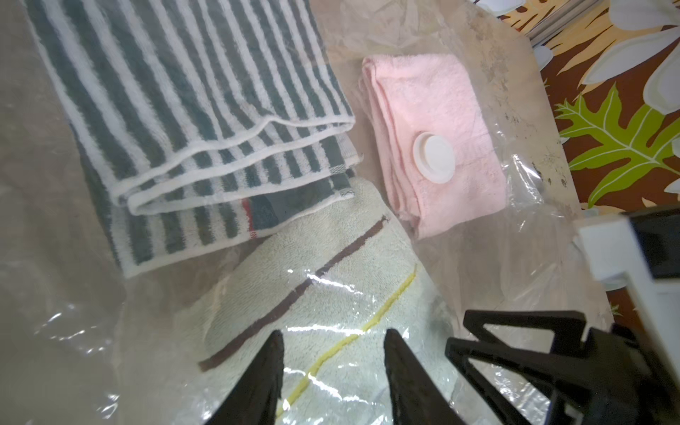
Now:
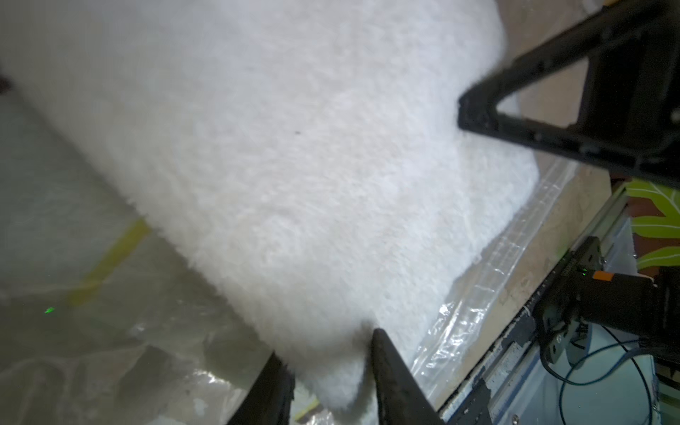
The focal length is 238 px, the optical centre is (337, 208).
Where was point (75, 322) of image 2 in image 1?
out of view
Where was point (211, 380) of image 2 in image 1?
out of view
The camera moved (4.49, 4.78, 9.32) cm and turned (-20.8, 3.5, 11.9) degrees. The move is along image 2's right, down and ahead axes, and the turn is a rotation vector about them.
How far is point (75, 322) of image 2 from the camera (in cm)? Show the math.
Match in image 1: out of view, so can't triangulate
Depth by eye: about 9.5 cm
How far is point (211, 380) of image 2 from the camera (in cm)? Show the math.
Match in image 1: out of view, so can't triangulate
Depth by eye: about 11.8 cm
